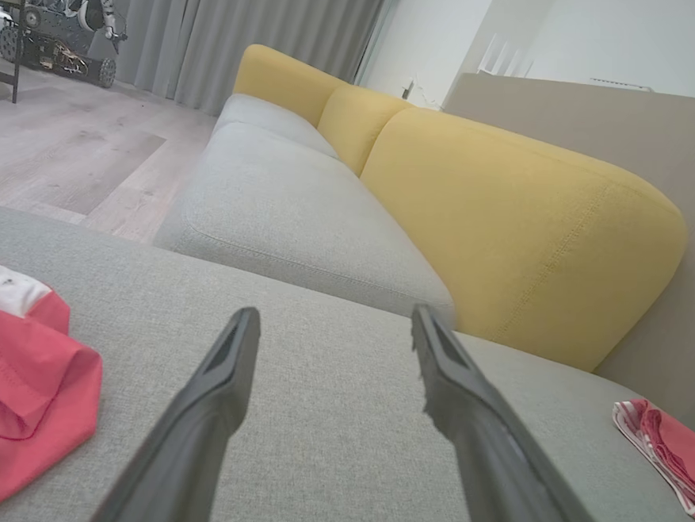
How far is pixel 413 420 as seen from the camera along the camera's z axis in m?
0.316

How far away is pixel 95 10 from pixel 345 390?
339.0cm

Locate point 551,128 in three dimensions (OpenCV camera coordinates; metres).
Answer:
(0.619, -0.403, 1.213)

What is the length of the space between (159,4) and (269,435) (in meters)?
3.756

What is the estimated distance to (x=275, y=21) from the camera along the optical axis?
3255 millimetres

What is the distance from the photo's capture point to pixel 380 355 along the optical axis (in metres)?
0.388

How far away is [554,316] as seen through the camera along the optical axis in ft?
2.365

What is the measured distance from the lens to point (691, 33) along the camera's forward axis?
1141 mm

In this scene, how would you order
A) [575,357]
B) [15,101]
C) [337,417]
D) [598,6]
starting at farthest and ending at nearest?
[15,101]
[598,6]
[575,357]
[337,417]

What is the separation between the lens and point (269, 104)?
98.58 inches

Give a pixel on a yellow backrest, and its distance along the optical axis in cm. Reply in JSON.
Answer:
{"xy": [508, 220], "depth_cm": 78.3}

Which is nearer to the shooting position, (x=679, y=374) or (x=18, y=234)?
(x=18, y=234)

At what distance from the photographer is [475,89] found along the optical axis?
1686mm

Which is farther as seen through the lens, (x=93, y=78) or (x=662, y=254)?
(x=93, y=78)

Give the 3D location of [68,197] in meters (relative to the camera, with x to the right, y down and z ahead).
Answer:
(-0.860, -0.196, 1.161)

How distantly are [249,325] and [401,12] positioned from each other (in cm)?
330.4

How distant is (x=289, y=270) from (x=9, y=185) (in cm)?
104.4

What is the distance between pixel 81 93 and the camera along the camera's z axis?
234.8cm
